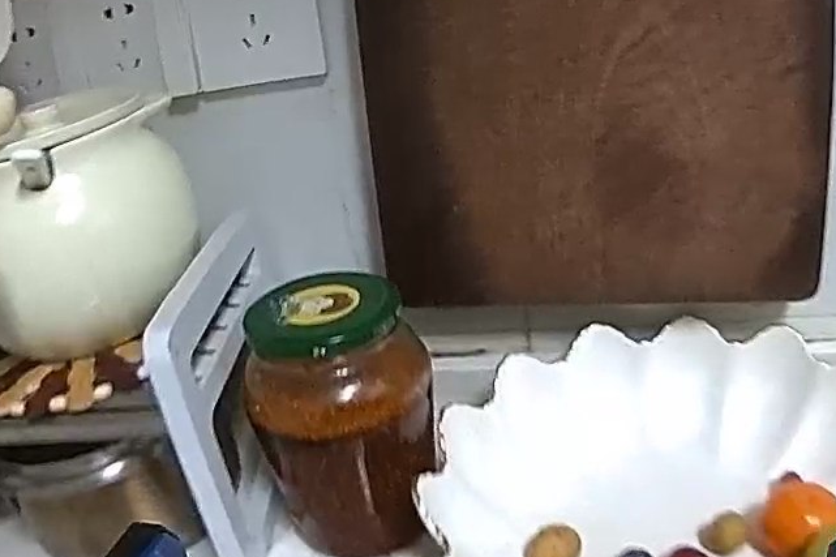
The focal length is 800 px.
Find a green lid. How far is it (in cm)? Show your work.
Position in the image: (322, 315)
Edges: (246, 338), (396, 293)
Size in the image = √((396 − 246)² + (338 − 293)²) = 157 px
True size ≈ 7.9 cm
Distance = focal length × true size / size in the image = 800 × 7.9 / 157 = 40.3 cm
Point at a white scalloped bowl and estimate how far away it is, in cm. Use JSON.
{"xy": [685, 410], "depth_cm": 49.9}
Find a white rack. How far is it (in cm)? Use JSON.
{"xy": [202, 384], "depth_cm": 37.5}
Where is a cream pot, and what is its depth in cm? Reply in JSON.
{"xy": [65, 240], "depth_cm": 36.4}
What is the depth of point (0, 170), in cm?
34.4
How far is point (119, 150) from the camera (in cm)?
38.4
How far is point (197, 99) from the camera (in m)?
0.479
